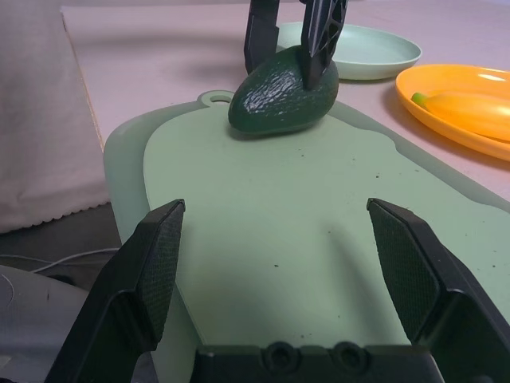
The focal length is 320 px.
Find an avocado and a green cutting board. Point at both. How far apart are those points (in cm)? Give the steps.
Avocado: pixel (272, 103), depth ≈ 22.3 cm
Green cutting board: pixel (279, 261), depth ≈ 15.3 cm
Difference in the image plane ≈ 9.7 cm
Depth difference = 22.3 − 15.3 = 7.0 cm
Total distance = √(difference in the image plane² + depth difference²) = √(9.7² + 7.0²) = 12.0 cm
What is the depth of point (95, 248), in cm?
104.1
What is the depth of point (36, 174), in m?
0.963
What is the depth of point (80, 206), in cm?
111.3
